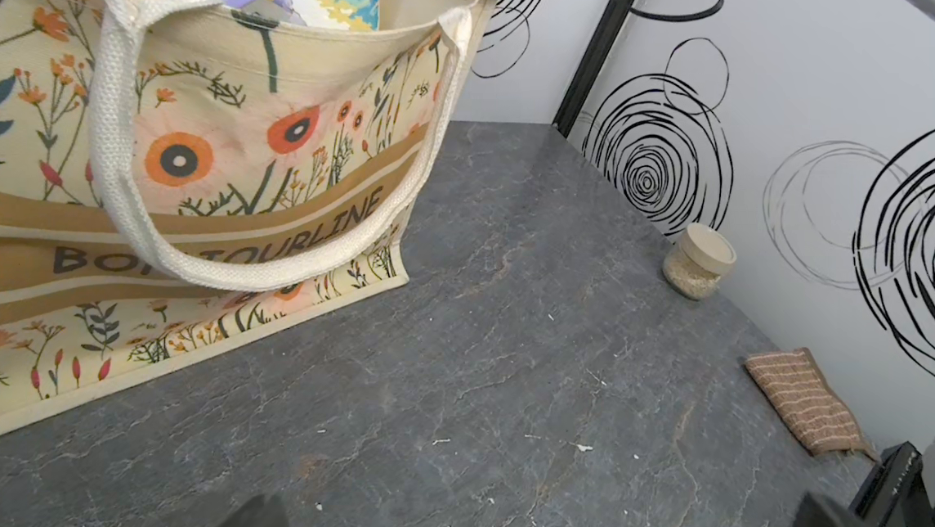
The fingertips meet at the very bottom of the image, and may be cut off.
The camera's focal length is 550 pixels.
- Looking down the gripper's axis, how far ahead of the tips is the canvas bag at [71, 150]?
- 179 millimetres
